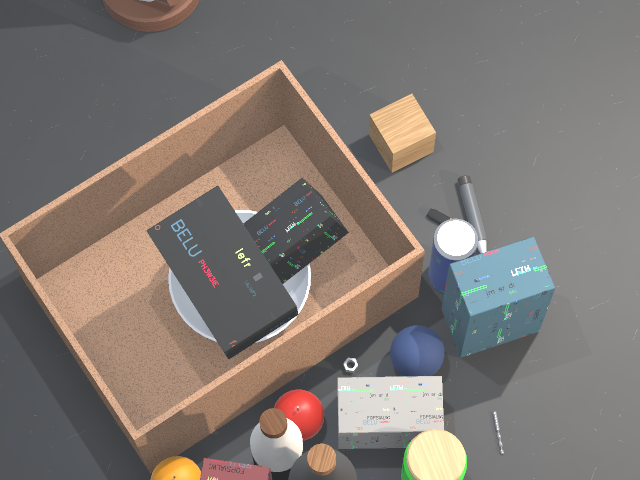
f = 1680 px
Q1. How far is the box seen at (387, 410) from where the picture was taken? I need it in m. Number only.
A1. 1.98

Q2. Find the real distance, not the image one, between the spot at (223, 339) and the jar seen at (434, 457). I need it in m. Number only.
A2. 0.28

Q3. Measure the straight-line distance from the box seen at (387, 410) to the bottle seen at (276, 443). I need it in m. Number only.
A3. 0.18

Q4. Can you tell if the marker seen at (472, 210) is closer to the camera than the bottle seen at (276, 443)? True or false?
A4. false

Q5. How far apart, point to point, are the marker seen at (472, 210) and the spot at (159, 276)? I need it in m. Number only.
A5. 0.41

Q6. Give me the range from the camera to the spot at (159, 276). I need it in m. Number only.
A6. 2.13

